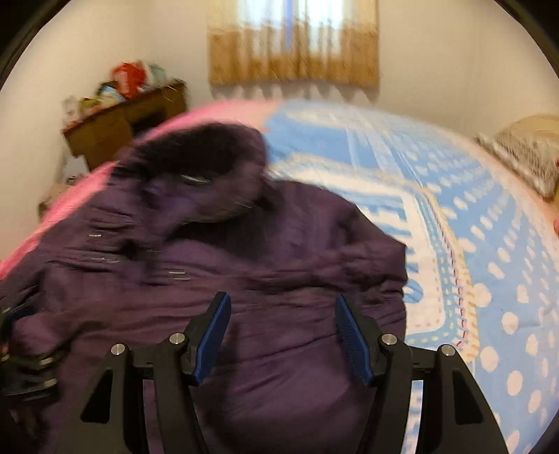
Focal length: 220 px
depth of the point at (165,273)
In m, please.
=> 0.167 m.
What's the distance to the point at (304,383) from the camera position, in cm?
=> 10.0 cm.
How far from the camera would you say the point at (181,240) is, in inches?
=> 7.5 in.
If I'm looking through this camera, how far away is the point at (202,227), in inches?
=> 7.7 in.
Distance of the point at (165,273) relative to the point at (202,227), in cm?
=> 5.7 cm.
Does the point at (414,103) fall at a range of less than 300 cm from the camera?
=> Yes.
